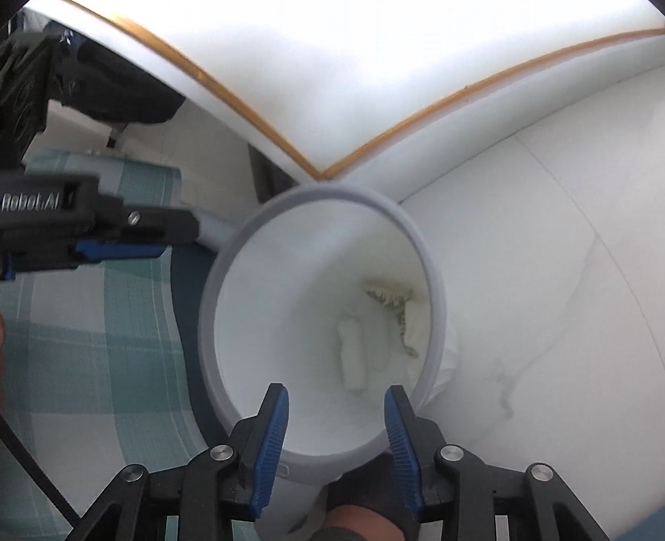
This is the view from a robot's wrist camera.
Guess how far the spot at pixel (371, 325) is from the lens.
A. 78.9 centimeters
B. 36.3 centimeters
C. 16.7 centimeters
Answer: B
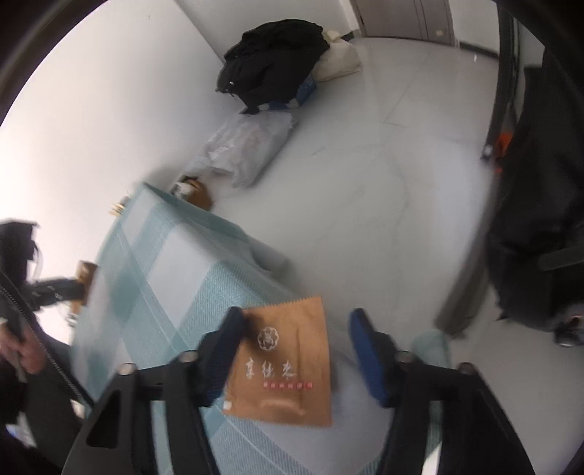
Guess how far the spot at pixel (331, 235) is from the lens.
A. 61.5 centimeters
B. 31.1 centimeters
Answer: A
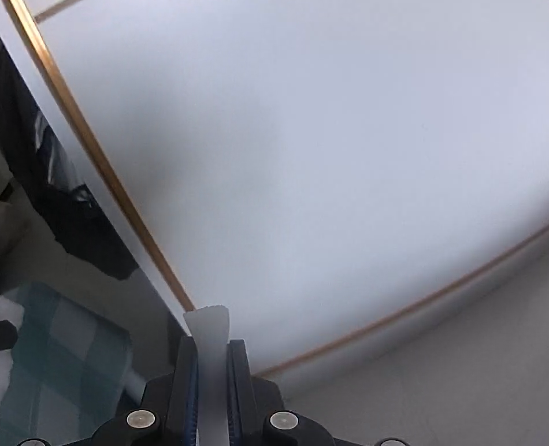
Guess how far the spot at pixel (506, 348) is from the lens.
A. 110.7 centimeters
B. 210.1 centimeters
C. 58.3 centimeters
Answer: C
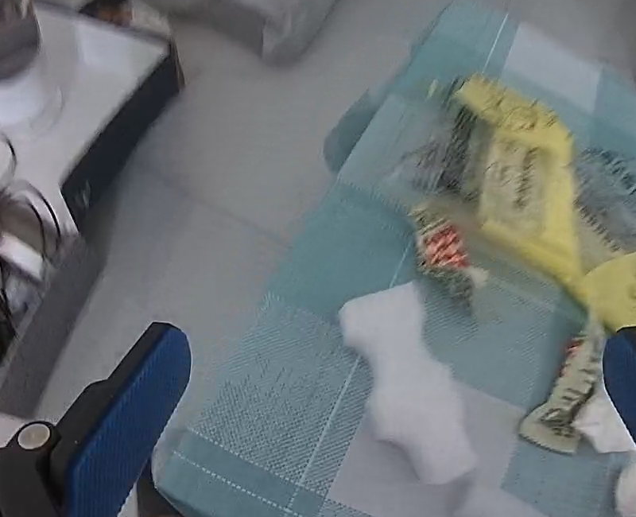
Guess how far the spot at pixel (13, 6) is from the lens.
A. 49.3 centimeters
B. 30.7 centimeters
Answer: A
